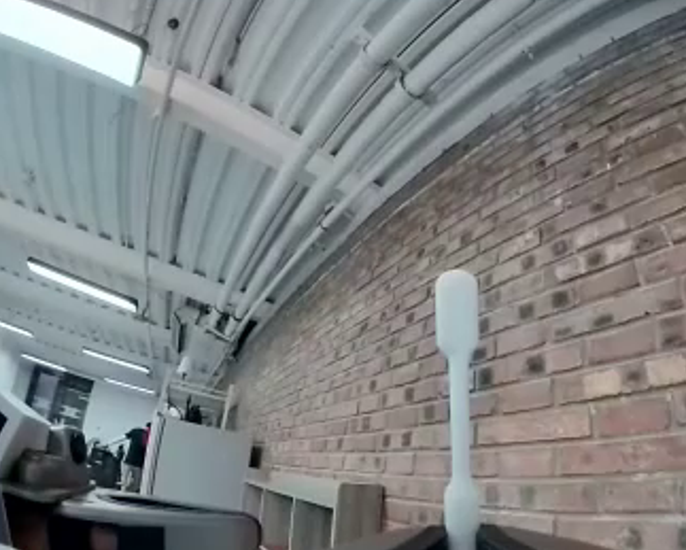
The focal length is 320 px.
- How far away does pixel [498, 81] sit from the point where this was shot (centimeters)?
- 101.2 cm
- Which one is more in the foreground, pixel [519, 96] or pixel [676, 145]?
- Pixel [676, 145]
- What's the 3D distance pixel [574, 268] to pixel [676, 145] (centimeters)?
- 33.0 cm
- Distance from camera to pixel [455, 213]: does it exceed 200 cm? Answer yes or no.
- No
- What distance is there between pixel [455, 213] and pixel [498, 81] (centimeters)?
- 52.5 cm
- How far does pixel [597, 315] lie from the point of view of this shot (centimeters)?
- 41.2 cm
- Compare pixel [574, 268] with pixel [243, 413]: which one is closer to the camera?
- Pixel [574, 268]
